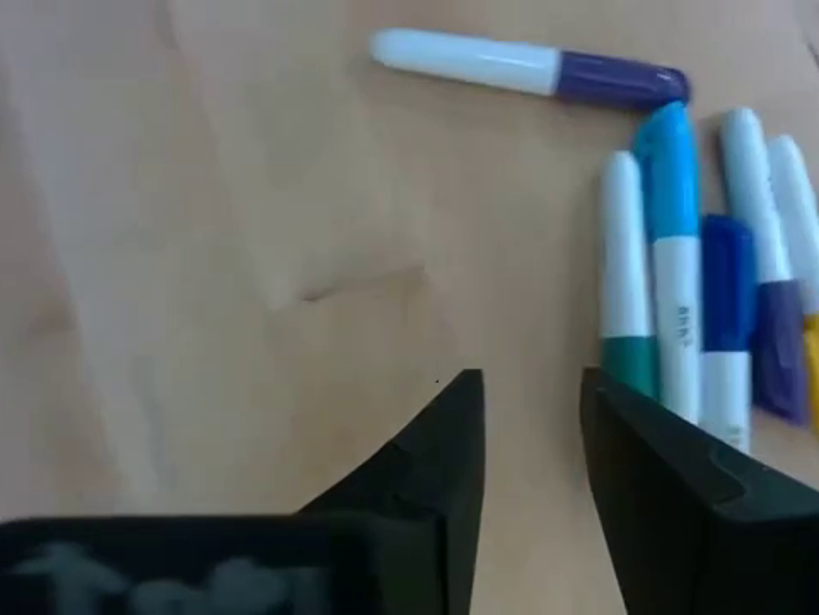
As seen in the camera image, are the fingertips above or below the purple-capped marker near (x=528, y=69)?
Below.
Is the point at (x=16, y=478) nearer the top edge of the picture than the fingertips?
No.
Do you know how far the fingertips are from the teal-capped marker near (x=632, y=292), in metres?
0.048 m.
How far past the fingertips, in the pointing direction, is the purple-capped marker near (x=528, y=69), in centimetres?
6.7 cm.
